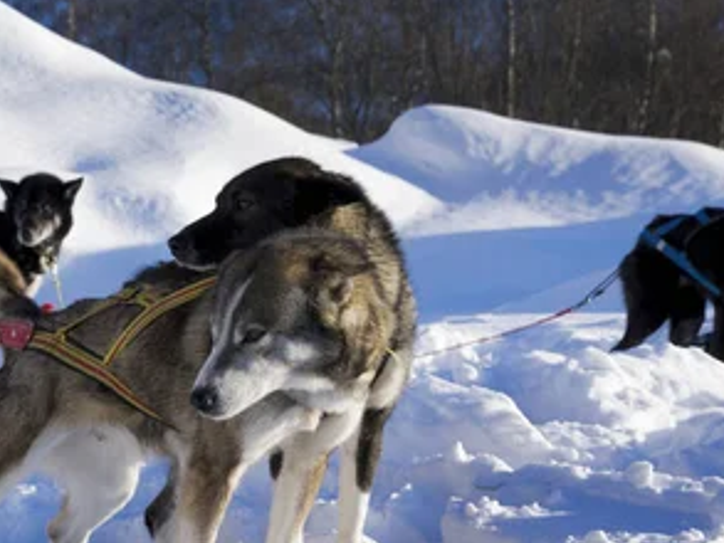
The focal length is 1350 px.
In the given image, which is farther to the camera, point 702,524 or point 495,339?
point 495,339

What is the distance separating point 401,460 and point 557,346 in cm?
258

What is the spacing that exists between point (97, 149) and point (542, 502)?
10772mm

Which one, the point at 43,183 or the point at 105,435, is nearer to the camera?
the point at 105,435

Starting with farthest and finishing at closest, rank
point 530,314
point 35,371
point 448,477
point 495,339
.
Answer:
1. point 530,314
2. point 495,339
3. point 448,477
4. point 35,371

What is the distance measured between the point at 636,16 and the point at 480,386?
86.6 feet

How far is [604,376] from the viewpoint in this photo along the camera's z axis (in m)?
5.83

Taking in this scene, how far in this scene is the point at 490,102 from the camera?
31686 mm

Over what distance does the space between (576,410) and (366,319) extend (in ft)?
7.93

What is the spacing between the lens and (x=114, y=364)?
354 cm

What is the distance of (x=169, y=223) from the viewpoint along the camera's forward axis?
13.0m

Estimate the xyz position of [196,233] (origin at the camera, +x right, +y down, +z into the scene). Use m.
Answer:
(-0.49, -0.11, 3.99)

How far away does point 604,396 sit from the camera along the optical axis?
5.66 meters

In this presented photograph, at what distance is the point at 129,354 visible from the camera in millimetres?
3555

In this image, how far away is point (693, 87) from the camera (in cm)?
3089

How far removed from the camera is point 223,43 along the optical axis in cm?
3277

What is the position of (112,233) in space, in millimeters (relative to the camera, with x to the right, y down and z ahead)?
(-2363, -366, 12685)

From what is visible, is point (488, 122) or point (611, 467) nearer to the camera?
point (611, 467)

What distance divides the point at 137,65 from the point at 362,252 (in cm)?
3088

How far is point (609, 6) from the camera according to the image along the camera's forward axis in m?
30.9

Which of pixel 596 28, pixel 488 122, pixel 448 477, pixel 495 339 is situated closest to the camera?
pixel 448 477

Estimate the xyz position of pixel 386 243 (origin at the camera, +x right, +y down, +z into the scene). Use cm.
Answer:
(7, -8, 385)

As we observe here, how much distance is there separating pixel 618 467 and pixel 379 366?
149 centimetres
